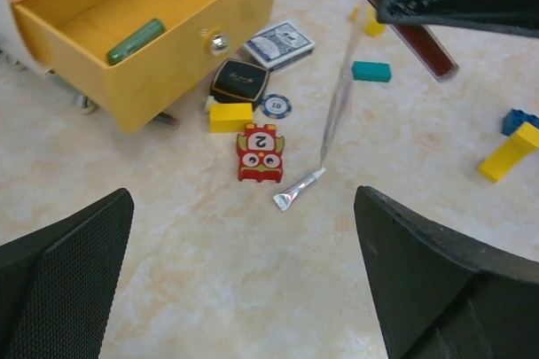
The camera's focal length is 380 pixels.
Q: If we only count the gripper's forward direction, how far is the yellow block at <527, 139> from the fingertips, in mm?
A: Estimated 176 mm.
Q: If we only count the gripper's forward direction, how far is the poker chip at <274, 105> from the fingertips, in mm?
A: Estimated 275 mm.
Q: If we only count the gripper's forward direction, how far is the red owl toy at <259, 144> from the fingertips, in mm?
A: Estimated 202 mm.
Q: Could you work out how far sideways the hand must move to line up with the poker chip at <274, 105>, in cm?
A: For the poker chip at <274, 105>: 3.9 cm to the right.
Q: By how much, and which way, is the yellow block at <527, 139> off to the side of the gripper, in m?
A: 0.293 m to the right to line up with the yellow block at <527, 139>.
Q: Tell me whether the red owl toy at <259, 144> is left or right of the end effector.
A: My answer: right.
